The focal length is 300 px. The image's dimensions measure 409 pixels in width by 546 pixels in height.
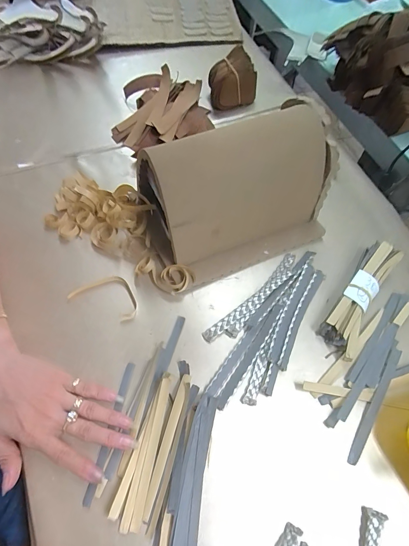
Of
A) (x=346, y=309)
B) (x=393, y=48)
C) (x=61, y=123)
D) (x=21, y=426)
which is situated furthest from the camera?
(x=61, y=123)

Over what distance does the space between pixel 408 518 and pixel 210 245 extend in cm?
32.5

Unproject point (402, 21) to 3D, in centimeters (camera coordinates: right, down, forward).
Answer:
(25.5, -31.9, 47.4)

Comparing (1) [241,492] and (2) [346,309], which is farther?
(2) [346,309]

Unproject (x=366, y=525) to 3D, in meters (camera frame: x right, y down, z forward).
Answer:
(0.142, 0.225, 0.249)

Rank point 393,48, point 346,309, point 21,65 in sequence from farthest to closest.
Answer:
point 21,65
point 393,48
point 346,309

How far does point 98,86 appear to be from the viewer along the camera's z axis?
55.7 cm

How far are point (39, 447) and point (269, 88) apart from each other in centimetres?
60.7

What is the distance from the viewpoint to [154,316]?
0.341m

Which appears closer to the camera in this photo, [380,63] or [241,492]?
[241,492]

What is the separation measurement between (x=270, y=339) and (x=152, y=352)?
13.0cm

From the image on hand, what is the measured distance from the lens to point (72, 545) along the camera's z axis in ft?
0.718

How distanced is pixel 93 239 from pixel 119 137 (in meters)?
0.193

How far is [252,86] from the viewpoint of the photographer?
53.7 cm

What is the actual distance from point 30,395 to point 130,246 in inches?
8.16

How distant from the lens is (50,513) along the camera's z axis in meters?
0.230

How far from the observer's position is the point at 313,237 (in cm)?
41.0

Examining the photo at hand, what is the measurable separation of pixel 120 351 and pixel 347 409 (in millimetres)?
242

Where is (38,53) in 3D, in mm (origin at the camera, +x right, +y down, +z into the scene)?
(-297, -377, 573)

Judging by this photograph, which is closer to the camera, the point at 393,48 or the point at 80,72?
the point at 393,48

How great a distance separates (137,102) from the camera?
0.519 metres

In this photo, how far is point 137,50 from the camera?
599mm

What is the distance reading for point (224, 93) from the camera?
1.753 feet
